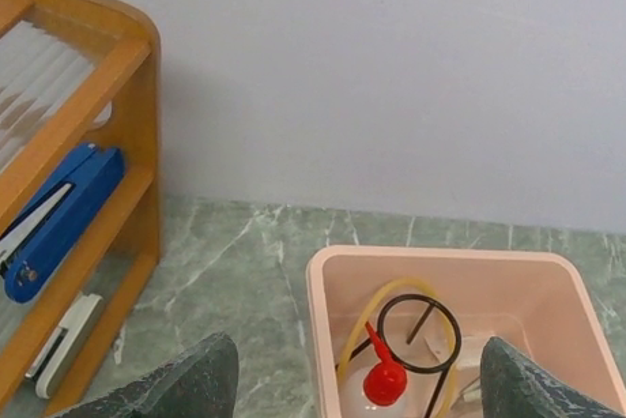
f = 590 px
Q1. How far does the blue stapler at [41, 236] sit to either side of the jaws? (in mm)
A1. left 244 millimeters

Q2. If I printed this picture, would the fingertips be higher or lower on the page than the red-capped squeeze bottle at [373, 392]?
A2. higher

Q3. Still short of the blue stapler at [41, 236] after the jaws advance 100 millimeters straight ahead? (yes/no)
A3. yes

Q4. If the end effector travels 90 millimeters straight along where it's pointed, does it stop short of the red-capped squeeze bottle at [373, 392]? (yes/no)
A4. yes

